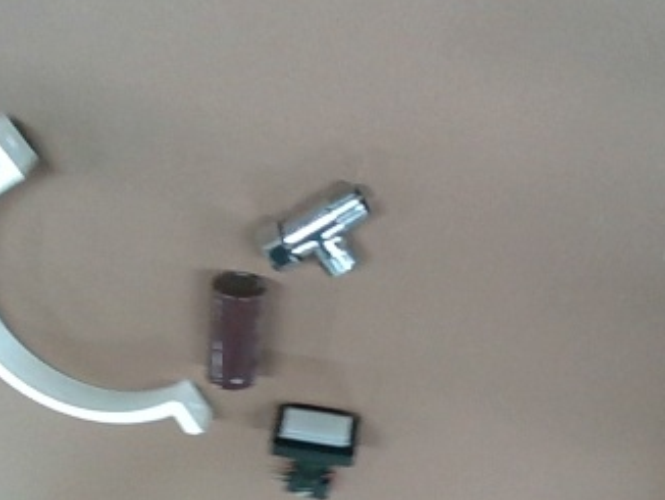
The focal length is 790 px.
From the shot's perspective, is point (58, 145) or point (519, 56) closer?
point (519, 56)

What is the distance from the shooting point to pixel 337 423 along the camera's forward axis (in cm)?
46.4

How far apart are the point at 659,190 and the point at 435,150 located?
0.12 m

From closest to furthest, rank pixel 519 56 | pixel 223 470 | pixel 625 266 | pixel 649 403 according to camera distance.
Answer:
pixel 519 56 < pixel 625 266 < pixel 649 403 < pixel 223 470

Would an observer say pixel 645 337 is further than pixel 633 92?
Yes

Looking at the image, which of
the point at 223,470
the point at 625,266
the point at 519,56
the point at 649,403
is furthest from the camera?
the point at 223,470

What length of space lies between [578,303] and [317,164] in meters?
0.16

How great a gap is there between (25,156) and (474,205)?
0.757ft

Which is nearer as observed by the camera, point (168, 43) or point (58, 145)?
point (168, 43)

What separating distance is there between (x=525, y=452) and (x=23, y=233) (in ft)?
1.05

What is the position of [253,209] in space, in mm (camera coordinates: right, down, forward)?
(-41, -21, 430)

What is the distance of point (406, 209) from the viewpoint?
422mm

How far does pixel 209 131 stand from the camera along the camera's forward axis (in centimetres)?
41.5

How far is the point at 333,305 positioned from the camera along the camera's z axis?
1.474 feet

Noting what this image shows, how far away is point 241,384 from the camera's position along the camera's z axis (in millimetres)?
446

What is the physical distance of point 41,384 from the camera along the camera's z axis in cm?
47.0

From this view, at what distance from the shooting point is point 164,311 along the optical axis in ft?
1.51

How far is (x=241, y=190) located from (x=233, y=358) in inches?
3.61

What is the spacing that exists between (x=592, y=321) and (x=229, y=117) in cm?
22.7

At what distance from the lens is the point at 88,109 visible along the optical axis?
417 millimetres

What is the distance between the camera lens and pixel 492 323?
44.4 centimetres

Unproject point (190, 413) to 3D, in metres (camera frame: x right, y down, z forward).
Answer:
(-0.082, 0.096, 0.463)

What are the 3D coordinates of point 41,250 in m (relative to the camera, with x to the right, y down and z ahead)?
(-0.160, 0.001, 0.452)
